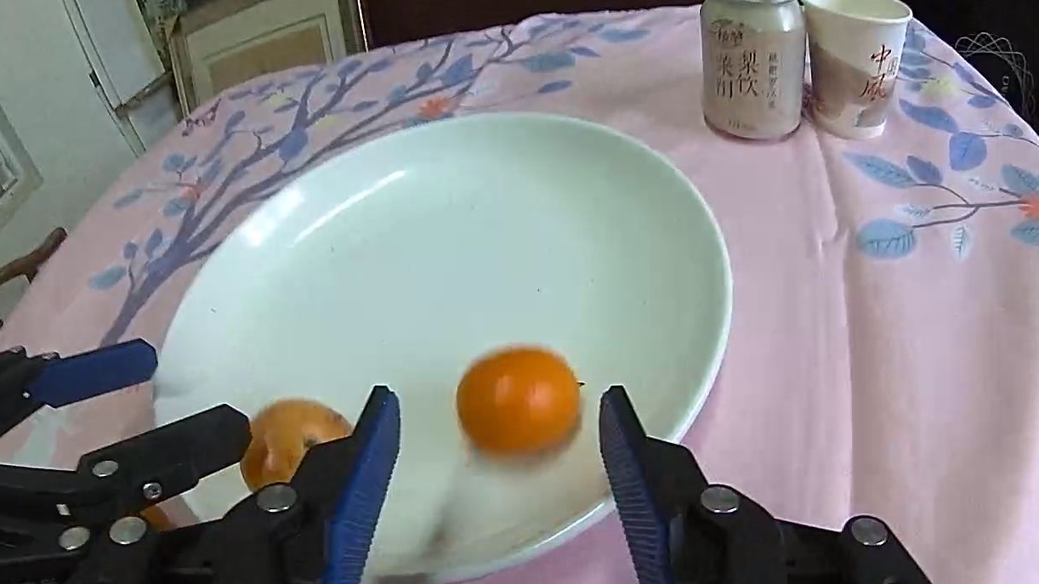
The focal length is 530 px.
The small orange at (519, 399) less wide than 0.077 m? Yes
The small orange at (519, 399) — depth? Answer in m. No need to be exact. 0.16 m
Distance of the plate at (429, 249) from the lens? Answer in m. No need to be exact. 0.27 m
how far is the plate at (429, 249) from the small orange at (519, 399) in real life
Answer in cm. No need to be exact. 13 cm
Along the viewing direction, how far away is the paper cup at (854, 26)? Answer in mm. 217 mm
